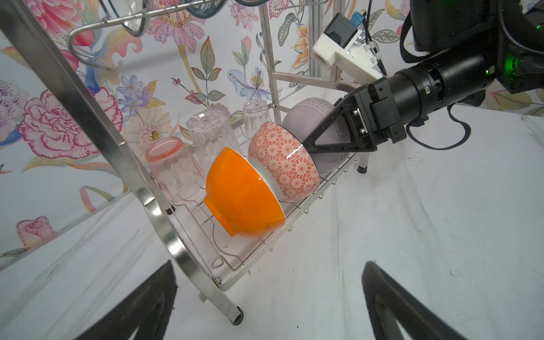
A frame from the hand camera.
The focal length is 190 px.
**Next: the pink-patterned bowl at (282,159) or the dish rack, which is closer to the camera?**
the dish rack

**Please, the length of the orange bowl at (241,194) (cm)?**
10.0 cm

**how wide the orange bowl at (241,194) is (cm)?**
6.7 cm

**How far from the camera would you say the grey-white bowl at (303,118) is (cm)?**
26.7 cm

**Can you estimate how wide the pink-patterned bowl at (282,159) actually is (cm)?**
4.9 cm

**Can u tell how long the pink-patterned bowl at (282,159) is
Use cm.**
10.4 cm

